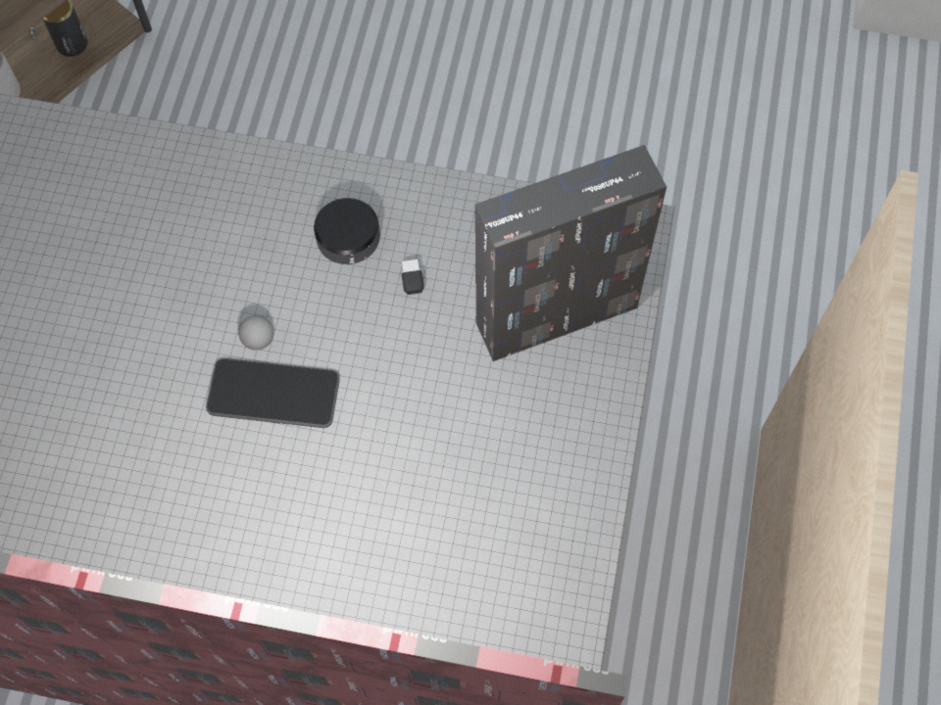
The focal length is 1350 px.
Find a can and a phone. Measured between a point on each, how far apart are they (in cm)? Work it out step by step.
Can: at (347, 231), depth ~ 175.4 cm
Phone: at (272, 393), depth ~ 169.3 cm
Gap in the image plane ~ 22.6 cm
Depth gap = 175.4 - 169.3 = 6.1 cm
Straight-line distance = sqrt(gap in the image plane**2 + depth gap**2) = sqrt(22.6**2 + 6.1**2) = 23.4 cm
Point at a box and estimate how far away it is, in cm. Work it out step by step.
Position in the image: (565, 251)
Edge pixels: (475, 285), (658, 221)
Apparent size = sqrt((658 - 475)**2 + (285 - 221)**2) = 194 px
Physical size ~ 22.8 cm
Distance = focal length * physical size / apparent size = 1350 * 22.8 / 194 = 158.7 cm
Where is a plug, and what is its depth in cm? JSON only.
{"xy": [412, 277], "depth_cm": 174.8}
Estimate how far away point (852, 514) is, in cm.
158.0
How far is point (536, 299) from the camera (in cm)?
159.5
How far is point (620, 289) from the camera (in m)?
1.667
